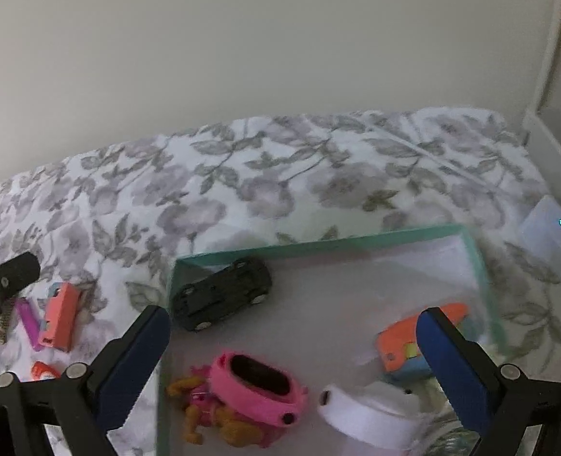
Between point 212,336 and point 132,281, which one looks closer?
point 212,336

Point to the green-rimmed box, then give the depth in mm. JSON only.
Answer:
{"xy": [324, 245], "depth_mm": 212}

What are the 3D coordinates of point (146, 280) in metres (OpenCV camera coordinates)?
(-0.121, 0.047, 0.247)

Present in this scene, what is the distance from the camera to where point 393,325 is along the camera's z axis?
0.174 metres

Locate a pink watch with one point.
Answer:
(261,388)

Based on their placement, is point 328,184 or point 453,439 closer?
point 453,439

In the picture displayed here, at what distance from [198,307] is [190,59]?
0.977ft

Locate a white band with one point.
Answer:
(368,412)

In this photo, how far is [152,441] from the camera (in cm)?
16.3

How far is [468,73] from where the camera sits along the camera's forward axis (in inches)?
11.78

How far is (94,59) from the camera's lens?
30.6cm

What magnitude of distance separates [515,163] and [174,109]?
44.4 cm

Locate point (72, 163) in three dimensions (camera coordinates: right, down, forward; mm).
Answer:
(-342, -103, 392)

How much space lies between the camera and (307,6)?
0.265m

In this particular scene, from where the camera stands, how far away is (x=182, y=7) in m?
0.266

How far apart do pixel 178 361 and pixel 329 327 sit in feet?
0.367

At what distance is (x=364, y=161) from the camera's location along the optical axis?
11.41 inches

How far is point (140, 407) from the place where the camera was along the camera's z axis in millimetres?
179

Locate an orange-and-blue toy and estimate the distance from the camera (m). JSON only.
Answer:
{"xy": [402, 349], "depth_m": 0.161}

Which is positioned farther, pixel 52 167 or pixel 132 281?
pixel 52 167

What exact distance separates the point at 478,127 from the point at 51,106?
0.640 metres

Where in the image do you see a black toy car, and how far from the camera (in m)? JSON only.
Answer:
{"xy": [223, 291], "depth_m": 0.201}
